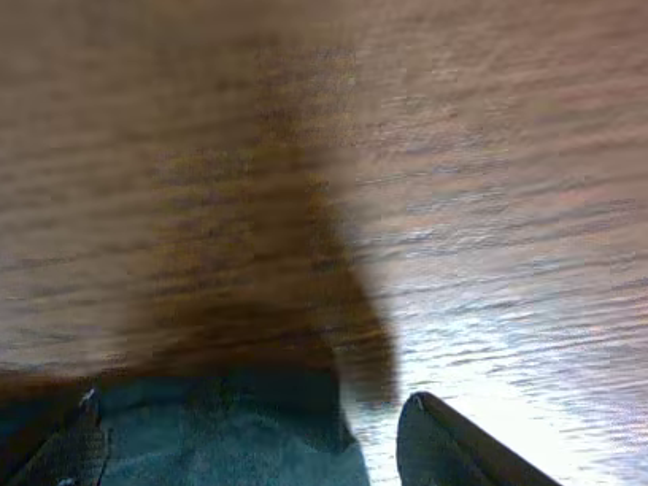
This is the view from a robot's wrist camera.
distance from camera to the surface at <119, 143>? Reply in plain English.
Measured from the camera, the surface at <119, 143> is 8.6 cm away.

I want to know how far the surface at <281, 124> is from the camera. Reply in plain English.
The camera sees the surface at <281, 124> at a depth of 8.9 cm.

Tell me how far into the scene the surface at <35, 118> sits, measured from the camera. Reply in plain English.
Measured from the camera, the surface at <35, 118> is 8.2 cm away.

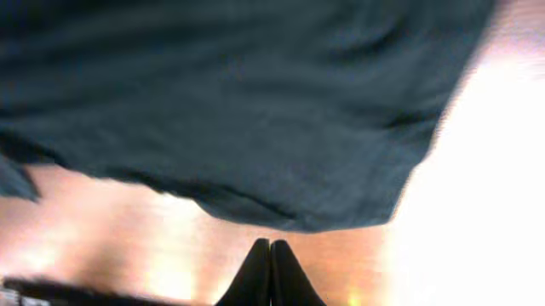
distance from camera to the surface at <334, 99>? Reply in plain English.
Measured from the camera, the surface at <334, 99> is 16.9 cm away.

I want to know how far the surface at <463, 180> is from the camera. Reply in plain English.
The camera sees the surface at <463, 180> at a depth of 17.7 cm.

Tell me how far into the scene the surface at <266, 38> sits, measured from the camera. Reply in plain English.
Measured from the camera, the surface at <266, 38> is 15.8 cm away.

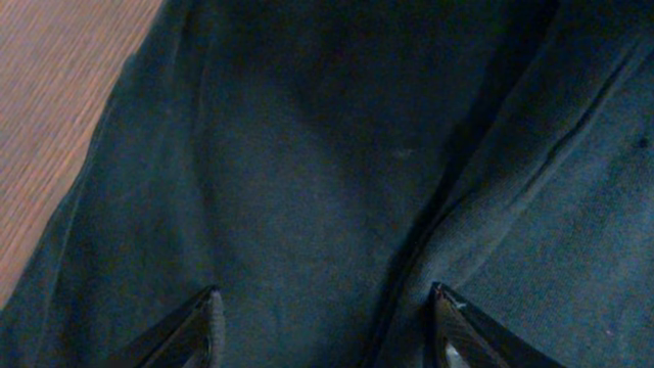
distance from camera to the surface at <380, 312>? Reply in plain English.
Measured from the camera, the surface at <380, 312> is 10.2 cm away.

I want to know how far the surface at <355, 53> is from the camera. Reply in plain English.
The camera sees the surface at <355, 53> at a depth of 12.0 cm.

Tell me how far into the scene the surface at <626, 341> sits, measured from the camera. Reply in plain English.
Measured from the camera, the surface at <626, 341> is 9.0 cm away.

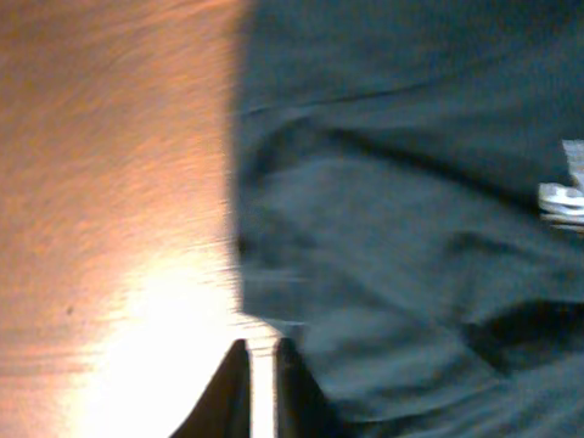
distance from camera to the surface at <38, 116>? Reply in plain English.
Measured from the camera, the surface at <38, 116> is 16.3 cm away.

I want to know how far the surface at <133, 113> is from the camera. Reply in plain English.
The camera sees the surface at <133, 113> at a depth of 15.7 cm.

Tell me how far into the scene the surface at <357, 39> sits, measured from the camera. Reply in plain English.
Measured from the camera, the surface at <357, 39> is 13.5 cm away.

